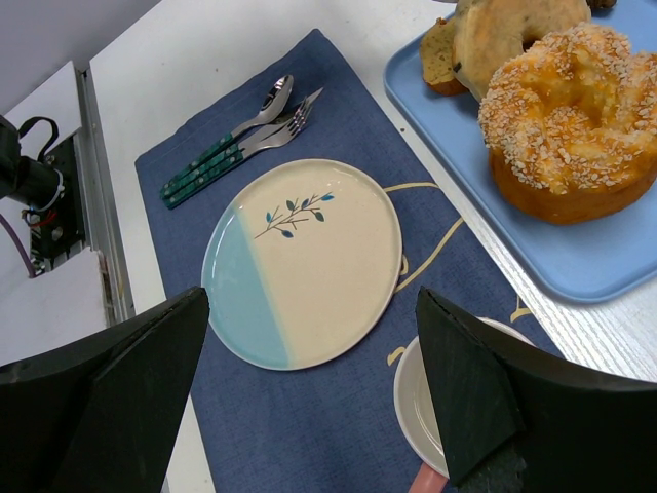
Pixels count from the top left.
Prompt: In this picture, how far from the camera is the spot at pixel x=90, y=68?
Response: 696 millimeters.

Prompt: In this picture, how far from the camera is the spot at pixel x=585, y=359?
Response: 273 millimeters.

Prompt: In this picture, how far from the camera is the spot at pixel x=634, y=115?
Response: 237 millimeters.

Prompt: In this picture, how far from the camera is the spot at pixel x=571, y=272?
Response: 292 millimeters.

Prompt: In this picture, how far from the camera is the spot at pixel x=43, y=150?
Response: 649 millimeters.

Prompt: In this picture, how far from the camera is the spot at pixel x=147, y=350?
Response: 93 millimeters.

